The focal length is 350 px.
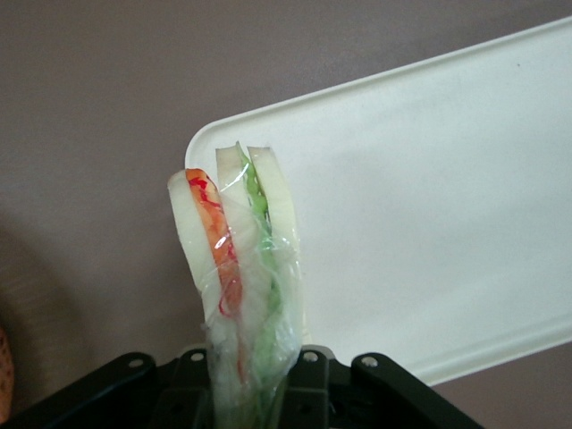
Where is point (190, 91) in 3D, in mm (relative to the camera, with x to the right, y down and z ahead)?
(-78, -101, 274)

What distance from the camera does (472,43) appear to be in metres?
0.28

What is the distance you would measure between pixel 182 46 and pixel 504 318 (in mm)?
362

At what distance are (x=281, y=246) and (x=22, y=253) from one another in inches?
10.19

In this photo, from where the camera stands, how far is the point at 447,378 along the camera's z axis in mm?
315

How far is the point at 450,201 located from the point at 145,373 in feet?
0.89

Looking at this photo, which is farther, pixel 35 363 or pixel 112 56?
pixel 35 363

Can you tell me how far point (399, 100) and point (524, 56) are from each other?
0.11 metres

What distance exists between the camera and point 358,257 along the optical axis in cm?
29.6

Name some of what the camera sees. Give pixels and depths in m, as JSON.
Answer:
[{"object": "tray", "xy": [429, 214], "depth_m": 0.297}, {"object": "sandwich", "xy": [238, 268], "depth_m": 0.129}]

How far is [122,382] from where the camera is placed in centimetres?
10.3

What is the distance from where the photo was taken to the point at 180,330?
29.6cm

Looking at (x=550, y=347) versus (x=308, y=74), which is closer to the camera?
(x=308, y=74)

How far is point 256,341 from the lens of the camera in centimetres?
11.4

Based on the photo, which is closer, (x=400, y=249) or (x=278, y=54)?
(x=278, y=54)

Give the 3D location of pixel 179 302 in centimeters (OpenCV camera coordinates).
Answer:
(-9.2, 7.1, 29.3)

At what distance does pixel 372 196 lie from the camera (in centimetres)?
29.1

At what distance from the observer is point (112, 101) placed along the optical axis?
0.27m
